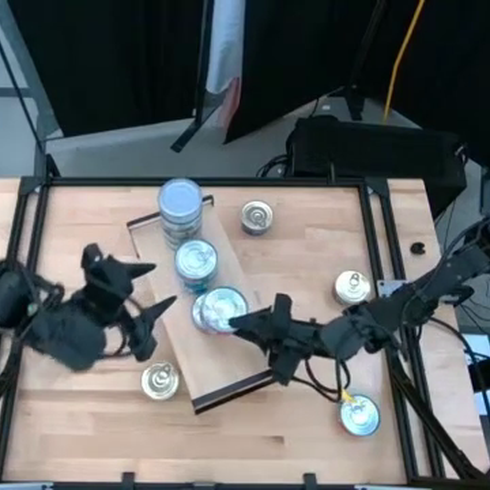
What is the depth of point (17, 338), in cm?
50.7
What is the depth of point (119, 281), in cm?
54.7
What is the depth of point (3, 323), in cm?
52.8
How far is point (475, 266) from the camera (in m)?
0.654
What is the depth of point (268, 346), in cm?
77.7
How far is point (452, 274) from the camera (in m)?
0.670
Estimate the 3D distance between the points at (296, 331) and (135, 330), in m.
0.295
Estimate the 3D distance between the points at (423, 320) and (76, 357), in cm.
73.2
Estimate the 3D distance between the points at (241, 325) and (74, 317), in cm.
34.6
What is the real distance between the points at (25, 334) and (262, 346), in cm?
41.8
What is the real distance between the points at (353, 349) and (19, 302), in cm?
46.6
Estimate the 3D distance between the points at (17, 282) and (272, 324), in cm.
37.6
